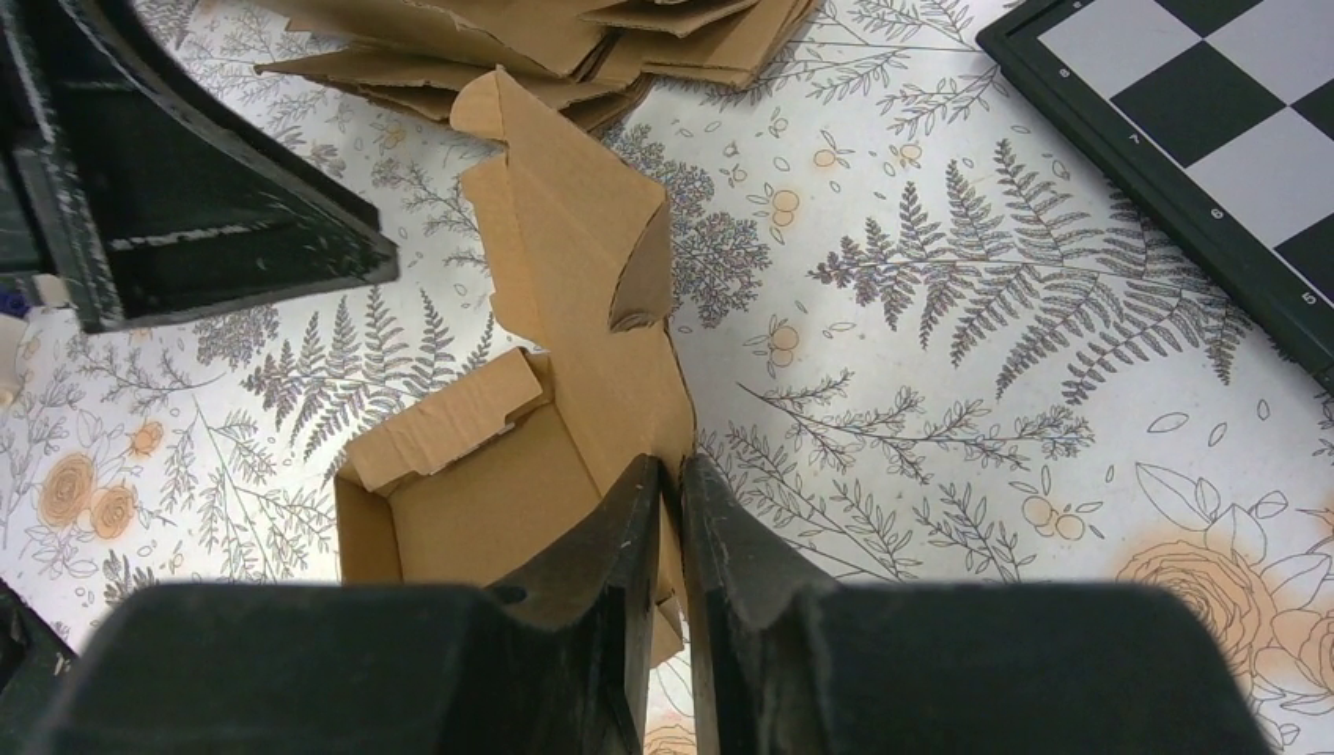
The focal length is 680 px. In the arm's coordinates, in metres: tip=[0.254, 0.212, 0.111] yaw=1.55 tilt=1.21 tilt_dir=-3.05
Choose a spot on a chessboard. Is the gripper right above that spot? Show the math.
Chessboard: pixel (1183, 85)
Where the gripper would land: (669, 468)
Offset right in the picture ≈ 0.152 m
Offset up in the picture ≈ 0.134 m
Picture right, in the arm's axes = (cos(yaw), sin(yaw)) = (cos(1.55), sin(1.55)) = (0.021, 1.000)
Picture up, in the arm's axes = (-sin(yaw), cos(yaw)) = (-1.000, 0.021)
Move = offset right × picture right + offset up × picture up = 0.152 × (0.021, 1.000) + 0.134 × (-1.000, 0.021) = (-0.131, 0.155) m
Target = tip + move = (0.254, 0.212) + (-0.131, 0.155) = (0.123, 0.367) m
Distance to move = √((-0.131)² + 0.155²) = 0.203 m
Lined up (within 0.02 m)? 0.203 ≥ 0.02, so no
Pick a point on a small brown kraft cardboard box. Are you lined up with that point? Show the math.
Small brown kraft cardboard box: pixel (469, 480)
Where the gripper would land: (669, 468)
Offset right in the picture ≈ -0.109 m
Offset up in the picture ≈ 0.018 m
Picture right, in the arm's axes = (cos(yaw), sin(yaw)) = (cos(1.55), sin(1.55)) = (0.021, 1.000)
Picture up, in the arm's axes = (-sin(yaw), cos(yaw)) = (-1.000, 0.021)
Move = offset right × picture right + offset up × picture up = -0.109 × (0.021, 1.000) + 0.018 × (-1.000, 0.021) = (-0.020, -0.109) m
Target = tip + move = (0.254, 0.212) + (-0.020, -0.109) = (0.234, 0.103) m
Distance to move = √((-0.020)² + (-0.109)²) = 0.111 m
Lined up (within 0.02 m)? 0.111 ≥ 0.02, so no
